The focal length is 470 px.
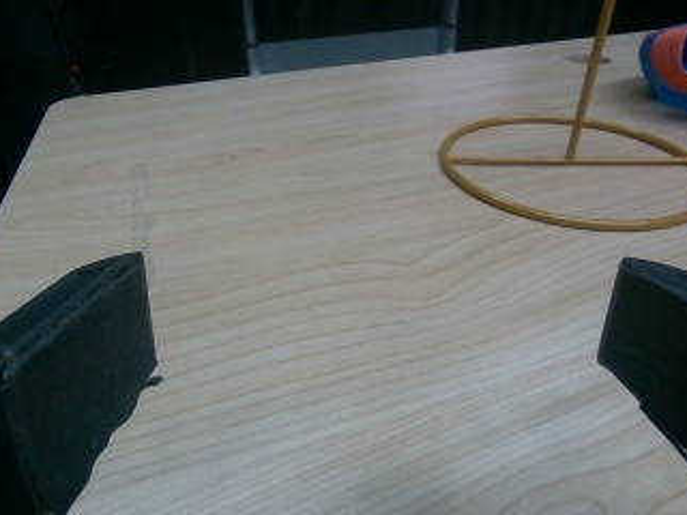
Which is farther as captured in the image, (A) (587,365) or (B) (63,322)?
(A) (587,365)

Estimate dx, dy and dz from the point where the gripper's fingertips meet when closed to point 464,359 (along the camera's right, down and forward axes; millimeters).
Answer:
(37, 30, 58)

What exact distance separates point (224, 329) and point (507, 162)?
214mm

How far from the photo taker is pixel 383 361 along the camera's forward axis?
0.562 feet

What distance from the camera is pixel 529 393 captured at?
0.159 metres

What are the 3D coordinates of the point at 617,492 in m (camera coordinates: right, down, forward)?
(0.077, 0.066, 0.131)

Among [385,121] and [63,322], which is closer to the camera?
[63,322]

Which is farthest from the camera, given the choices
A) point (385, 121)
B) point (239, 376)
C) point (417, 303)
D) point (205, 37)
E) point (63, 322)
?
point (205, 37)

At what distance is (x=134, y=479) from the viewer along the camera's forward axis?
0.136m

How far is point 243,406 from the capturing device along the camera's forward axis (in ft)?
0.511

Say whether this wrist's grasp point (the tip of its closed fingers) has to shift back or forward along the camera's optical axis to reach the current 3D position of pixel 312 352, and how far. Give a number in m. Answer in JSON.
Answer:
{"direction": "forward", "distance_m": 0.061}

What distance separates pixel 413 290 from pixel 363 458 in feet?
0.270

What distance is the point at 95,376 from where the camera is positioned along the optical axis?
0.230 ft

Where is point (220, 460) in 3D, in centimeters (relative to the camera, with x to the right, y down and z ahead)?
(-3.8, 6.2, 14.0)

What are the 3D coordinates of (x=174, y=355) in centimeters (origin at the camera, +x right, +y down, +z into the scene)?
(-6.4, 3.7, 17.5)

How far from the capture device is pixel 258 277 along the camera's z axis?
21.3 cm

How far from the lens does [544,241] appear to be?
234 mm

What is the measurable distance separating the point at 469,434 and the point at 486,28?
2.526m

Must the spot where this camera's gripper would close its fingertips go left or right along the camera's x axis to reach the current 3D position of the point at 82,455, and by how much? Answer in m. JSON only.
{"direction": "left", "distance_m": 0.045}

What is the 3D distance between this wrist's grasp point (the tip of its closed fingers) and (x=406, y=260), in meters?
0.111

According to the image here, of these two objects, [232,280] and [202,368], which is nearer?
[202,368]

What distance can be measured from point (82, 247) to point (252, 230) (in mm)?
87

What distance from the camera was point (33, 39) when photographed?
110.3 centimetres

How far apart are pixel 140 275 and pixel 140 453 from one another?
3.39 inches

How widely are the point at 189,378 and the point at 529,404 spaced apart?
11.7cm

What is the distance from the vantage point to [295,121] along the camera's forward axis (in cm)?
38.0

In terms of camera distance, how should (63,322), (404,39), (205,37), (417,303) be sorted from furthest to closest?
(404,39) → (205,37) → (417,303) → (63,322)
